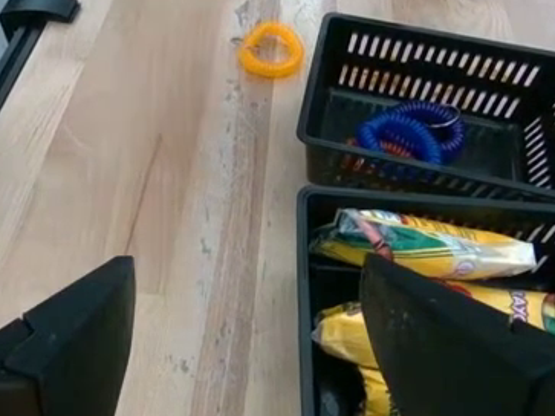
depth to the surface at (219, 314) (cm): 26
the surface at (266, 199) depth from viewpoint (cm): 30
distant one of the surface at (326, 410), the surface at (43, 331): surface at (326, 410)
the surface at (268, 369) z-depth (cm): 25
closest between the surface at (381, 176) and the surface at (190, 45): surface at (381, 176)
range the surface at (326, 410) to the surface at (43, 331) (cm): 19
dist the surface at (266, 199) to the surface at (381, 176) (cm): 7
